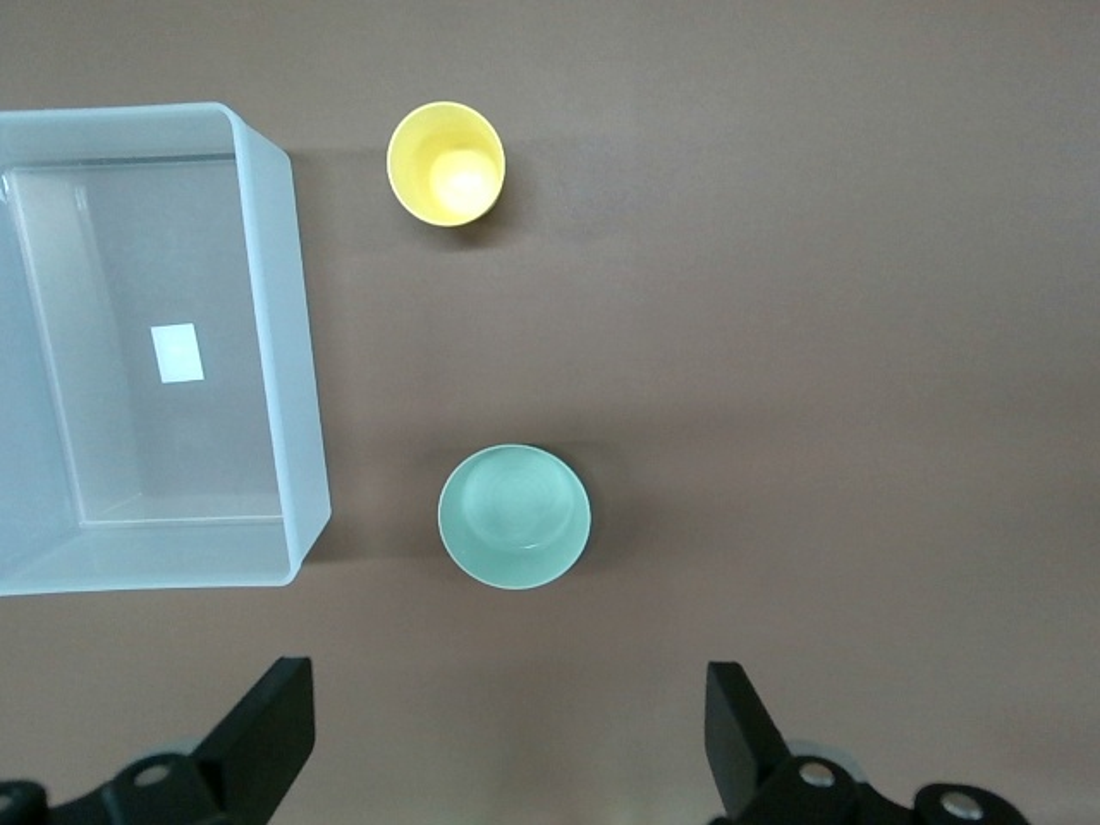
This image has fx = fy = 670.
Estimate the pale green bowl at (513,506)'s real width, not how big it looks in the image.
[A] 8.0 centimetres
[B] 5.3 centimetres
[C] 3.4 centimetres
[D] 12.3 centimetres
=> D
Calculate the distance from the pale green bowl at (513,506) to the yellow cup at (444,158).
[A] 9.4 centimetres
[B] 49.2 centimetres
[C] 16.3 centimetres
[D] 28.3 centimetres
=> D
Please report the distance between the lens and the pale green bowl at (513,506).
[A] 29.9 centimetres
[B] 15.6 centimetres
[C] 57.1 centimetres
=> C
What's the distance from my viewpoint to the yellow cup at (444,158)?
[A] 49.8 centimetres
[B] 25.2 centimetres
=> A
